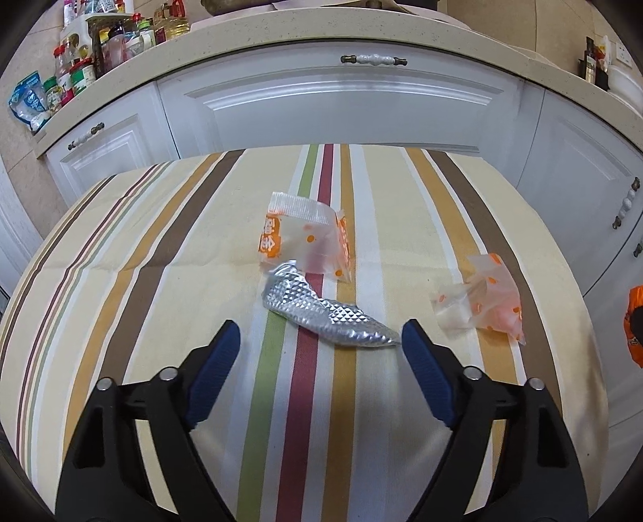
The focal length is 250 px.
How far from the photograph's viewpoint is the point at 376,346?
12.7cm

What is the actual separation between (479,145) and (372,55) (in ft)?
1.160

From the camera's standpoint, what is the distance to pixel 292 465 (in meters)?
0.087

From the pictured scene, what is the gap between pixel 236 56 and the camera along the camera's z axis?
0.288m

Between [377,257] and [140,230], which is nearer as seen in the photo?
[377,257]

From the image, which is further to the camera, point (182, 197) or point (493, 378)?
point (182, 197)

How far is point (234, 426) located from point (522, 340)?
178 mm

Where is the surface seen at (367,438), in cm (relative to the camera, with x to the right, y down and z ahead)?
(2.1, 8.5, 9.5)

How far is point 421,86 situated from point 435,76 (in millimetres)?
40

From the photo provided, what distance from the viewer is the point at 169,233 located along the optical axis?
0.681 ft

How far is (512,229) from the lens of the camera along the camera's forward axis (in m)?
0.184

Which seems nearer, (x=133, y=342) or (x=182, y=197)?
(x=133, y=342)

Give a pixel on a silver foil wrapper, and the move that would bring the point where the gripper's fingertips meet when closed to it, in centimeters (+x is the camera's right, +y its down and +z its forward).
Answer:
(325, 310), offset (0.2, -0.8, -0.1)

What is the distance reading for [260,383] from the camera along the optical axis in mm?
117

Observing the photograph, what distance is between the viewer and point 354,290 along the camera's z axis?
15.4cm

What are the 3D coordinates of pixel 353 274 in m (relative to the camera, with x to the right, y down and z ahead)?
(0.020, 0.009, 0.162)

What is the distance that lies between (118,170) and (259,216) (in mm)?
446

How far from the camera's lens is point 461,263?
6.38 inches

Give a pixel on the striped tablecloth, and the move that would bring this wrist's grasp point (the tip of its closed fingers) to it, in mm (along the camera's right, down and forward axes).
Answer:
(160, 281), offset (-128, -17, 36)
